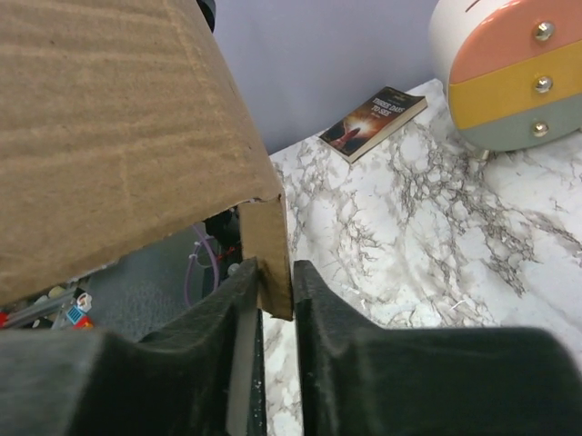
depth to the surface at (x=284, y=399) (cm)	51.4
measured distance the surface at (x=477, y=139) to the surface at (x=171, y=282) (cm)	65.6
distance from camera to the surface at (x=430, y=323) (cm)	48.5
